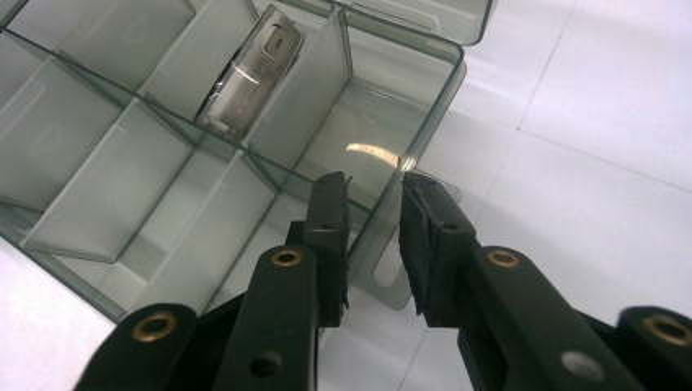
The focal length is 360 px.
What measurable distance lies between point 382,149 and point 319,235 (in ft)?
0.283

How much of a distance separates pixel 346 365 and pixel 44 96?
0.160m

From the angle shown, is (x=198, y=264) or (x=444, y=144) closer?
(x=198, y=264)

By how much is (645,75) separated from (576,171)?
2.14 inches

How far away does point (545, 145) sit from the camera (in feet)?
0.472

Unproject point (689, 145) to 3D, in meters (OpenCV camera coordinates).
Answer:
(0.134, -0.020, 0.137)

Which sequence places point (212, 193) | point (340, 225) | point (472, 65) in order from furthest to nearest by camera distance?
point (472, 65)
point (212, 193)
point (340, 225)

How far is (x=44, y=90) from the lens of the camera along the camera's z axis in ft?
0.465

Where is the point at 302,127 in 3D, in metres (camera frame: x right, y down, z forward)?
(-0.017, -0.028, 0.145)

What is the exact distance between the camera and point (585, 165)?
0.457ft

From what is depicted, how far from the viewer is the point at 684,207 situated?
5.11 inches

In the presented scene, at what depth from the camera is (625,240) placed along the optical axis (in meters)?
0.129

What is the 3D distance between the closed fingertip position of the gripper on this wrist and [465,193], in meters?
0.050

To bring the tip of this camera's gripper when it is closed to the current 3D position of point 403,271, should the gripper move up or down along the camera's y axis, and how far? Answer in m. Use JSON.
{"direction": "down", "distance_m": 0.020}

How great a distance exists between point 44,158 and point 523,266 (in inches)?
7.41

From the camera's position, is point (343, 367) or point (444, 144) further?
point (444, 144)

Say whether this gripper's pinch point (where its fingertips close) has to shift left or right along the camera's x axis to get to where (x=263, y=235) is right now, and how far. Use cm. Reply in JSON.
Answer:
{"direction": "left", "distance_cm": 4.3}

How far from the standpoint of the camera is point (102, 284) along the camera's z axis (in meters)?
0.149

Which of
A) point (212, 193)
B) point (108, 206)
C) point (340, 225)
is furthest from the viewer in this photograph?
point (108, 206)

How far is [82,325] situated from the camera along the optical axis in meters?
0.146

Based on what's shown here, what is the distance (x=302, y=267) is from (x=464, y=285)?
3.4cm

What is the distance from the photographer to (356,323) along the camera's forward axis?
0.132m

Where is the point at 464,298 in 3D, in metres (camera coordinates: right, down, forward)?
(0.025, 0.021, 0.073)

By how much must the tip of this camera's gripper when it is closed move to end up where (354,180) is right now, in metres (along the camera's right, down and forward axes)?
(-0.005, -0.015, 0.038)

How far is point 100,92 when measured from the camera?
0.160 m

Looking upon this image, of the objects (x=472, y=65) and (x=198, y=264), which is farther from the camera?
(x=472, y=65)

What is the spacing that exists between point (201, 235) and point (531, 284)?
0.096m
